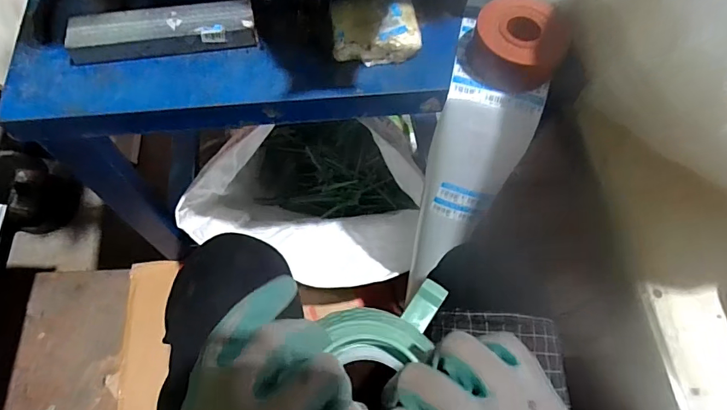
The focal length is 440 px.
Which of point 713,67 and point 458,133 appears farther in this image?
point 458,133

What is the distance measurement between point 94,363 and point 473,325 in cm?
77.6

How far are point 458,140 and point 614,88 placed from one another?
0.170 meters

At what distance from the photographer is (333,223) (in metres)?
0.891

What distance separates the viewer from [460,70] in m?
0.510

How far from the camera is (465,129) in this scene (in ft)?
1.692

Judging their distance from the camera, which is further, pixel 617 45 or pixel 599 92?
pixel 599 92

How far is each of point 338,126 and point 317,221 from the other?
0.293m

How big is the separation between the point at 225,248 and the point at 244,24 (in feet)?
0.813

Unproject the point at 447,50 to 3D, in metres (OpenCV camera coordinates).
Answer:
(0.097, -0.180, 0.514)

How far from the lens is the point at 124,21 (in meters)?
0.474

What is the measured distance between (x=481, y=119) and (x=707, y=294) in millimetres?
302

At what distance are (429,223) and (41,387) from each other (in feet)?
2.598

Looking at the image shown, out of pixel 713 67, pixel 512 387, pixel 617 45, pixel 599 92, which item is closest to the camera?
pixel 512 387

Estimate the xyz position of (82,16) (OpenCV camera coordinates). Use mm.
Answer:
(-314, -210, 474)

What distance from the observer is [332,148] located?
1059mm

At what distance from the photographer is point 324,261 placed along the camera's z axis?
0.778 meters

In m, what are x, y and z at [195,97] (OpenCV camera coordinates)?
(-0.185, -0.117, 0.471)

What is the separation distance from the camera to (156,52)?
483mm

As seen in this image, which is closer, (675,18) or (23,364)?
(675,18)

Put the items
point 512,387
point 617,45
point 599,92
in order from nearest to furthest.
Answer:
point 512,387, point 617,45, point 599,92

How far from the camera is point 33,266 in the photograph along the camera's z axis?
1.049m

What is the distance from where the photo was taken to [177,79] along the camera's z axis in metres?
0.475
